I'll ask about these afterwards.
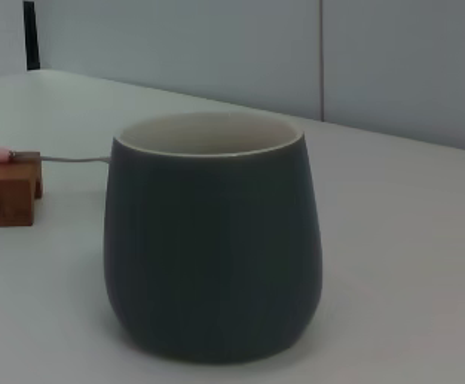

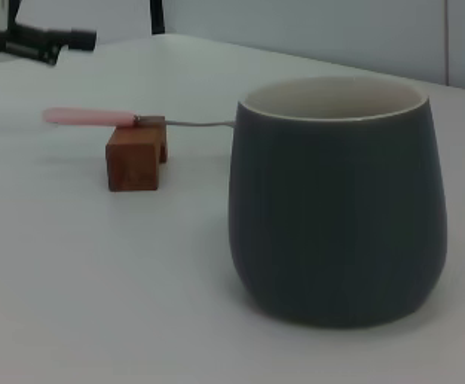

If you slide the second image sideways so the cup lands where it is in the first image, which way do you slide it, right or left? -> Left
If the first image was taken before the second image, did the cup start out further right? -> No
